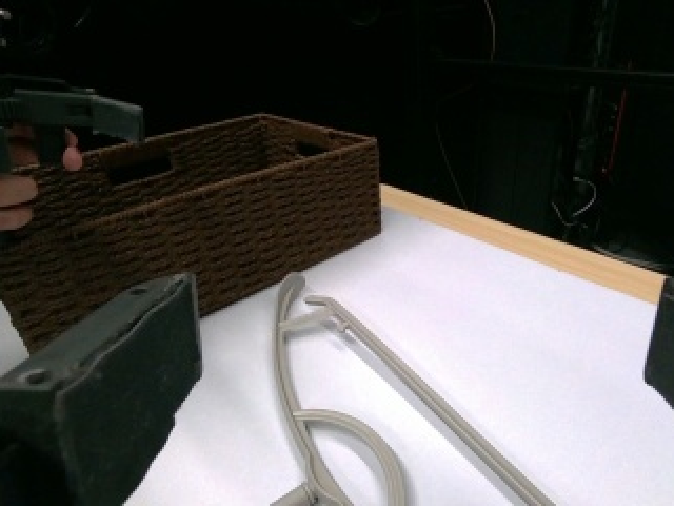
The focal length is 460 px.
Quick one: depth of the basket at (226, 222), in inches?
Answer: 17.4 in.
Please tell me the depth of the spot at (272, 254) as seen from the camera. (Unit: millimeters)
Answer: 483 mm.
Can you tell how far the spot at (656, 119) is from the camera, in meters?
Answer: 1.324 m.
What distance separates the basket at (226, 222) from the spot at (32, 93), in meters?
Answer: 0.174 m.
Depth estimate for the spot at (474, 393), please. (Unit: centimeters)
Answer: 33.7 cm.
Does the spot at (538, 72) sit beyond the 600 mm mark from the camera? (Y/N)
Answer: Y.
